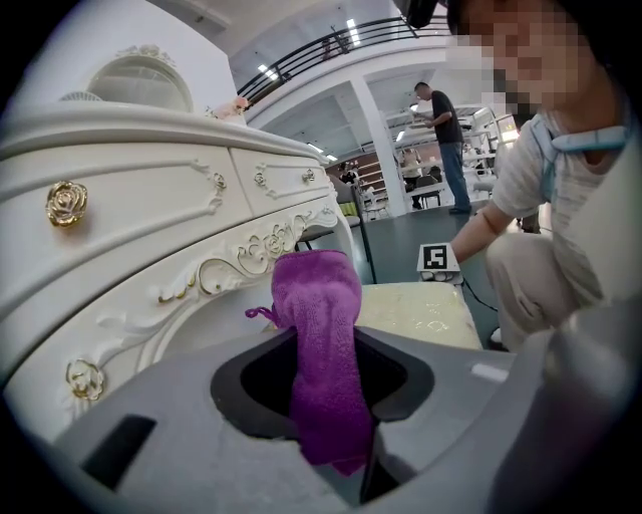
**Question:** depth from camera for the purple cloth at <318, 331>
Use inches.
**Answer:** 3.6 inches

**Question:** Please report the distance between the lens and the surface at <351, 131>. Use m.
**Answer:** 3.789 metres

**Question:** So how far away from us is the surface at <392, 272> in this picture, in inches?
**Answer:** 40.6 inches

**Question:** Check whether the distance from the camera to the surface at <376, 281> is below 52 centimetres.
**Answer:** No

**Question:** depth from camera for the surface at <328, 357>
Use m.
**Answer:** 0.082 metres

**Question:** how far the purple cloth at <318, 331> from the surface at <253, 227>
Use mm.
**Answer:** 177 millimetres

